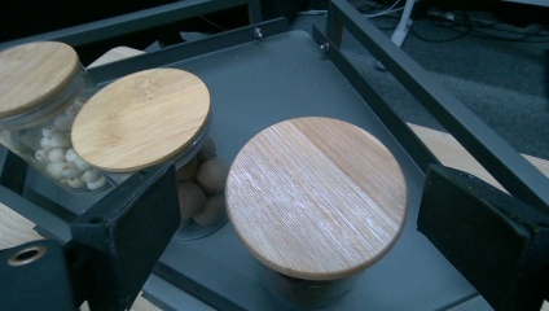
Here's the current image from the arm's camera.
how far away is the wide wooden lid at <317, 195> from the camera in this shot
~0.100 meters
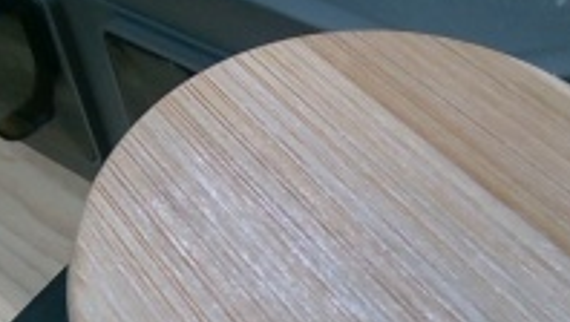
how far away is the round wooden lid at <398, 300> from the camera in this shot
~0.067 meters
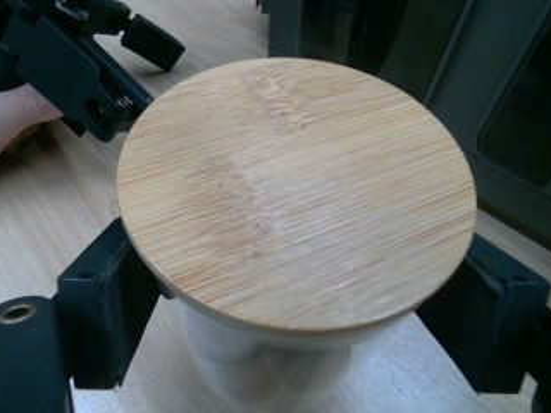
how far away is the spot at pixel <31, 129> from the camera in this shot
~0.202 meters
